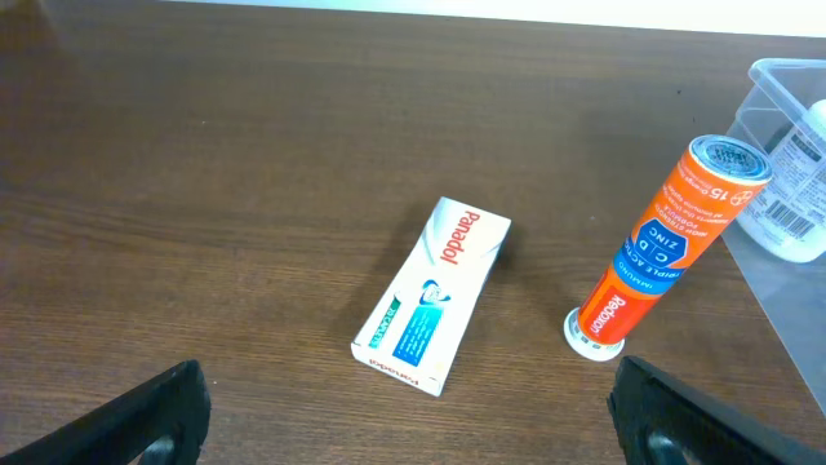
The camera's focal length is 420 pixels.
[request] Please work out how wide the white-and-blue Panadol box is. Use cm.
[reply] 4.6 cm.
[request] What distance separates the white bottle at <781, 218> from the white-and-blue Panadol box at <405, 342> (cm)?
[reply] 25.2 cm.
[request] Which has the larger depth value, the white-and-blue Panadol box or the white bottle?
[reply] The white bottle.
